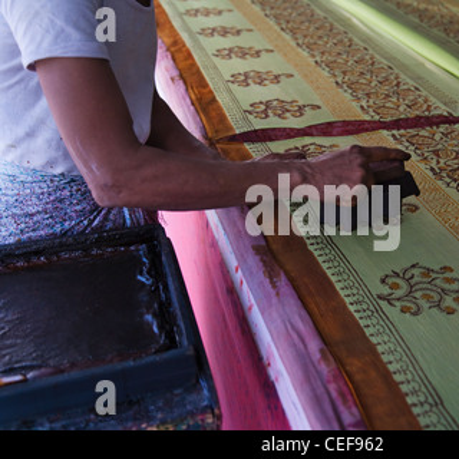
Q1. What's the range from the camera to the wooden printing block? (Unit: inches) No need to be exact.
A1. approximately 53 inches

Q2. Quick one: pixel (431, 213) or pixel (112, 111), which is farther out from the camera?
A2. pixel (431, 213)

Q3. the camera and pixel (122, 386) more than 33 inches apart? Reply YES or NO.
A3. YES

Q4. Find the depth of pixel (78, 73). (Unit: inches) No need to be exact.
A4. approximately 45 inches

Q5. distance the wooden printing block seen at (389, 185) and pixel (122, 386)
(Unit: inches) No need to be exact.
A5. approximately 18 inches

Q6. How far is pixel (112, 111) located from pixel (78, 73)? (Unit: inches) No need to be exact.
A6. approximately 2 inches

